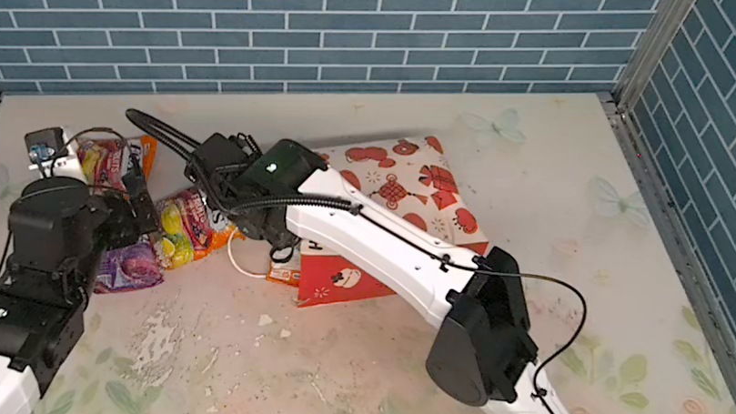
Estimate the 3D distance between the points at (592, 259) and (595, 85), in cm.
40.5
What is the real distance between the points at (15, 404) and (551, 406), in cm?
47.7
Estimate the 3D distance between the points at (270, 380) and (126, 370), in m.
0.20
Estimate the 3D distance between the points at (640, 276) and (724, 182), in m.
0.19
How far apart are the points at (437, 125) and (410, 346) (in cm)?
44.7
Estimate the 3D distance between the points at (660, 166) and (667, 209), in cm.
8.8
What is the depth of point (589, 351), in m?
0.93
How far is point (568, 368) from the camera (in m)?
0.92
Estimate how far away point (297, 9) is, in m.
1.14
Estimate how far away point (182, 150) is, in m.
0.73
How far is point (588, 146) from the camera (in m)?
1.20
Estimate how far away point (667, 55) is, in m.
1.17
